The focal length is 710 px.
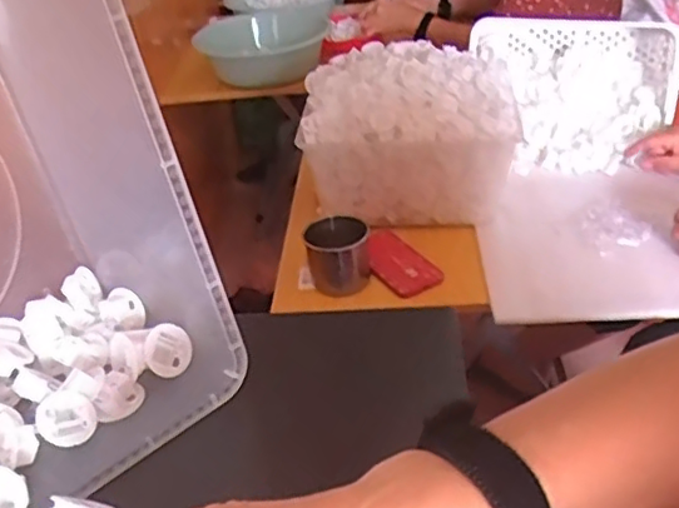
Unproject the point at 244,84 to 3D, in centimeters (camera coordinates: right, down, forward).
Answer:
(-21.1, -37.8, 157.9)

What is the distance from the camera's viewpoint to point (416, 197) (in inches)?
38.39

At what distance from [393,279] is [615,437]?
2.219 ft

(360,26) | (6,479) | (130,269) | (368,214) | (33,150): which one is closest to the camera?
(6,479)

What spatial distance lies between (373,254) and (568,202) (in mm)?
298

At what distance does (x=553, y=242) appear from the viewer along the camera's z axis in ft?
3.075

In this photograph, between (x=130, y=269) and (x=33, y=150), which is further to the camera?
(x=130, y=269)

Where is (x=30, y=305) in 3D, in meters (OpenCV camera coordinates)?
(-0.210, 0.035, 0.482)

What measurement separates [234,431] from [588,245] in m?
0.642

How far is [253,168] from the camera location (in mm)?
2120

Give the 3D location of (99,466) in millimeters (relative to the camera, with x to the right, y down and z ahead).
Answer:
(-133, 118, 393)

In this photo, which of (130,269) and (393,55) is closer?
(130,269)

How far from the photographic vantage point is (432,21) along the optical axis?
1.536 m

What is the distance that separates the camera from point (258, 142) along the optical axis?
2.174m

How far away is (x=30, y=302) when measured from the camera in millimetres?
481

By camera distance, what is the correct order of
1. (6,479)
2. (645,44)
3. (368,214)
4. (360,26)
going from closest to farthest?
1. (6,479)
2. (368,214)
3. (645,44)
4. (360,26)

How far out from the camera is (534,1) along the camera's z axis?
4.717 ft

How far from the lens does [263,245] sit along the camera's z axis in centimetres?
187.4

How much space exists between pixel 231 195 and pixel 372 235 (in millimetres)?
1151

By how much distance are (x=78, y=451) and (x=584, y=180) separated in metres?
0.865

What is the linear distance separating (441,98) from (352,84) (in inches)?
4.75

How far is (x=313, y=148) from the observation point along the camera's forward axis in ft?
3.106

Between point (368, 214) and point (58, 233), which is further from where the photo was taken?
point (368, 214)
